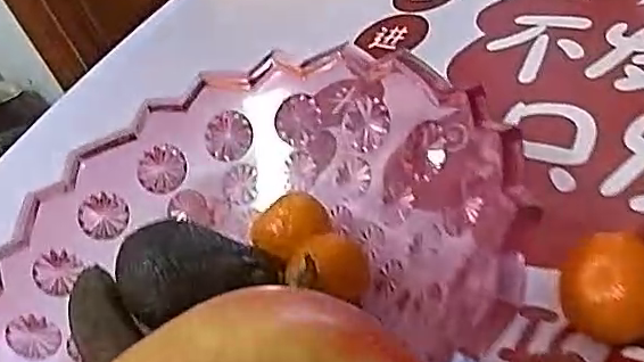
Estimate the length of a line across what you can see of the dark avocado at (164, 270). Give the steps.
True size ≈ 6.2 cm
Endpoints: (119, 287), (240, 243)
Size in the image = √((240 − 119)² + (287 − 243)²) = 129 px
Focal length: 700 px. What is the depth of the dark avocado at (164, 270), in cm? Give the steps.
Distance = focal length × true size ÷ size in the image = 700 × 6.2 ÷ 129 = 33.6 cm
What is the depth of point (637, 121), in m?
0.346
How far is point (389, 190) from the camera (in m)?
0.344
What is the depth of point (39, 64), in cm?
143.2
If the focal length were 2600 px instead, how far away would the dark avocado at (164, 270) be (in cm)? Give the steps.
Distance = focal length × true size ÷ size in the image = 2600 × 6.2 ÷ 129 = 125.0 cm
